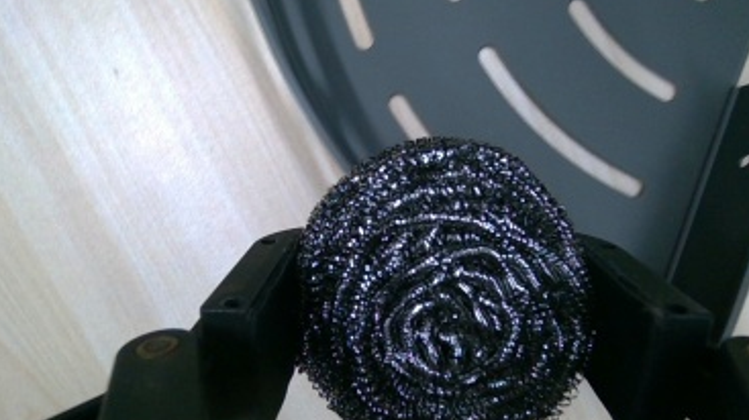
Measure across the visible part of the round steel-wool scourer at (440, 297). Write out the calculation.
Real span ≈ 5.0 cm
Opposite edges: (305, 300), (589, 295)
Span in the image = sqrt((589 - 305)^2 + (300 - 295)^2) = 284 px
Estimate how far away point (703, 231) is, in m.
0.17
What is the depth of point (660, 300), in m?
0.07
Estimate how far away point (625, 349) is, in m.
0.07
